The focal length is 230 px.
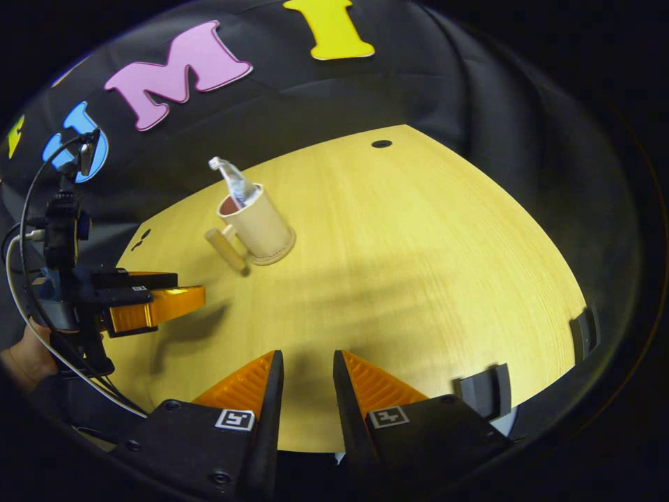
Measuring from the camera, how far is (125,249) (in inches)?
25.72

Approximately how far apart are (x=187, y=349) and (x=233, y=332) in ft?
0.31

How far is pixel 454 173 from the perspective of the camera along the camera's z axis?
33.9cm

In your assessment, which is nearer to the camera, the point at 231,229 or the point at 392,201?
the point at 231,229

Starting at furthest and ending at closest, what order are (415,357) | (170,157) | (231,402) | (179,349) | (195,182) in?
(195,182) > (170,157) > (179,349) > (415,357) > (231,402)

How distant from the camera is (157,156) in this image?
457 millimetres

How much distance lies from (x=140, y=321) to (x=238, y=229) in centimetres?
18.4

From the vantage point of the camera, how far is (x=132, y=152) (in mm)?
397

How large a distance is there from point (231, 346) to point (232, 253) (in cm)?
14.2

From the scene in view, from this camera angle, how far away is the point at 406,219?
0.30 meters

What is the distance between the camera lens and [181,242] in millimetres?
450

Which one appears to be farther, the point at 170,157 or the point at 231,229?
the point at 170,157

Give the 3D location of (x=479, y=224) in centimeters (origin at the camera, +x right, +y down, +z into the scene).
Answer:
(19.9, -4.1, 25.7)

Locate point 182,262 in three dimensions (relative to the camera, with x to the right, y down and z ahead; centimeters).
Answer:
(-31.7, 2.6, 39.2)

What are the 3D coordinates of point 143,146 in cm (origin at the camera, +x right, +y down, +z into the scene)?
(-53.7, -36.1, 40.3)

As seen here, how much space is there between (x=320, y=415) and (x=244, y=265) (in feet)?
0.81

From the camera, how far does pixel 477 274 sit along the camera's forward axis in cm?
21.6

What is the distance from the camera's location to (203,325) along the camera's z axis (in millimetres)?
268

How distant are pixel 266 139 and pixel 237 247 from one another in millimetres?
394

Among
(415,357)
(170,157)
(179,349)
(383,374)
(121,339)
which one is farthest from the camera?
(170,157)

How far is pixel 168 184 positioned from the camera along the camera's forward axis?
0.56m

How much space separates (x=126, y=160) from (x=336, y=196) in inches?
26.41

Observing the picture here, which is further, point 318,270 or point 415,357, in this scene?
point 318,270
